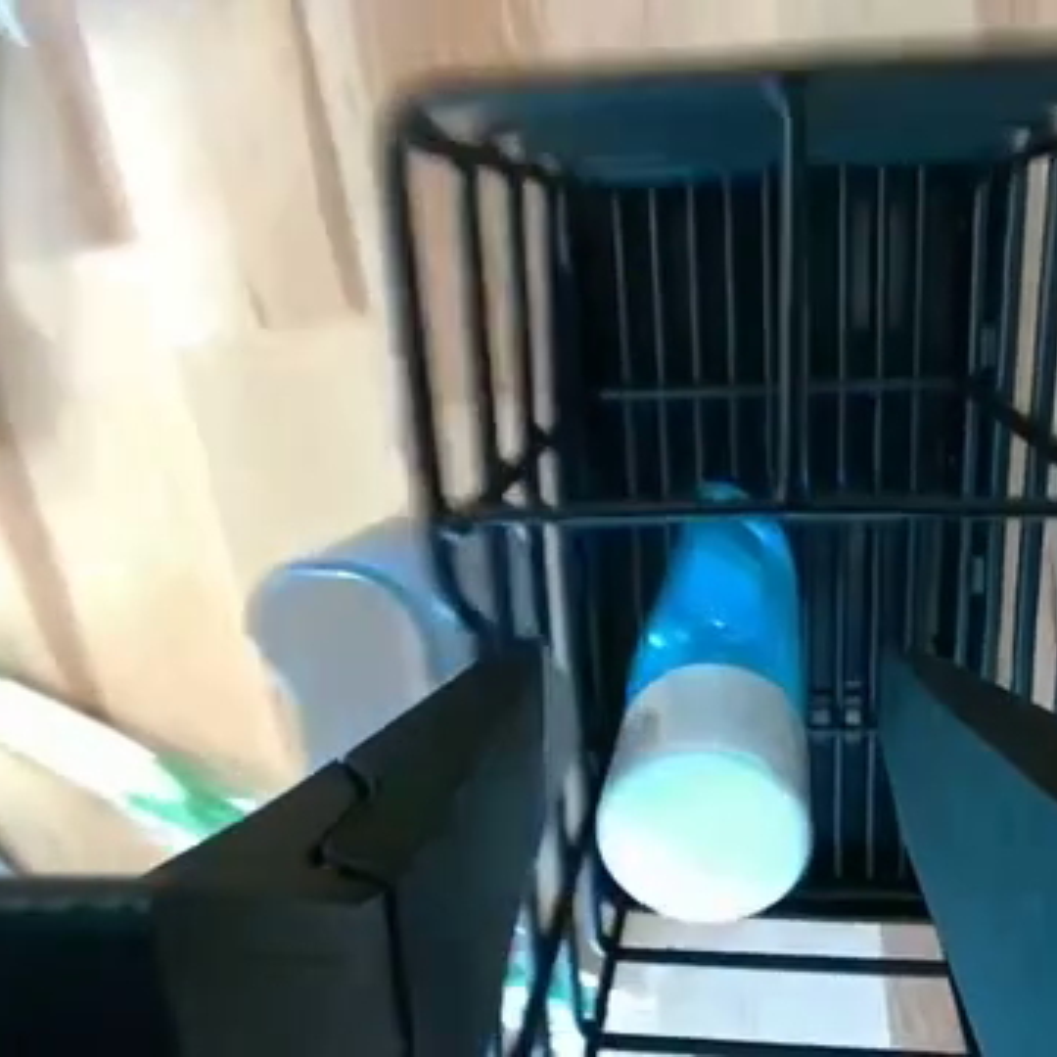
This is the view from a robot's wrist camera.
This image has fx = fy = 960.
Does the white cap fit in 0.009 m of space side to side? Return a boolean. -> False
What's the range from the camera to the blue bottle? (in meters) Number only. -> 0.129
